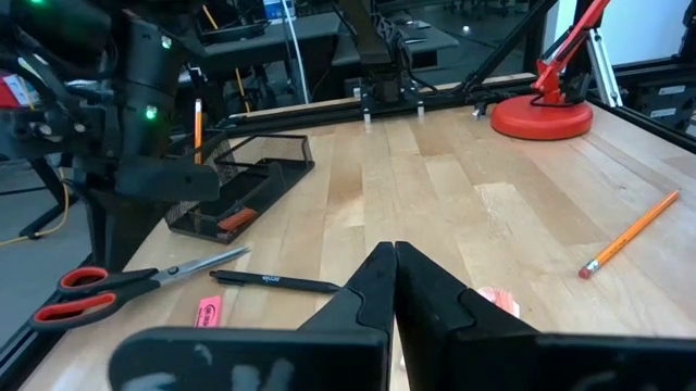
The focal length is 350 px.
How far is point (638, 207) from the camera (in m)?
0.366
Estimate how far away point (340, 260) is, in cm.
36.3
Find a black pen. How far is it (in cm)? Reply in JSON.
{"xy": [228, 277], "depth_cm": 35.4}
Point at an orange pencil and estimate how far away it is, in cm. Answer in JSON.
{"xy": [591, 267], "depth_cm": 29.8}
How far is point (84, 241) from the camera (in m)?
2.012
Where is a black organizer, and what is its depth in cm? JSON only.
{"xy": [264, 183], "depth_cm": 45.4}
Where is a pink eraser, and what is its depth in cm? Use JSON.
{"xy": [211, 303], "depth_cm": 32.7}
